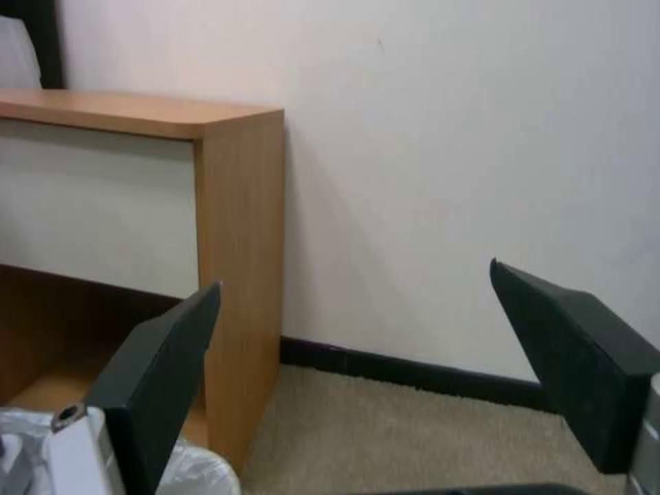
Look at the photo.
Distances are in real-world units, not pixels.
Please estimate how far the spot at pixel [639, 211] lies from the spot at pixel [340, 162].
Roughly 55.8 cm.

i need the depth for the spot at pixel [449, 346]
The depth is 73.5 cm.

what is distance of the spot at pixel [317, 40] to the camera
Looks like 62.3 cm.

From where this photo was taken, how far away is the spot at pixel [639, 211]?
Roughly 61.2 cm.

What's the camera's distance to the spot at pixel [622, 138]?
The camera is 58.7 cm from the spot at pixel [622, 138].

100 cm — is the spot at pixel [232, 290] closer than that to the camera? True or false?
True.

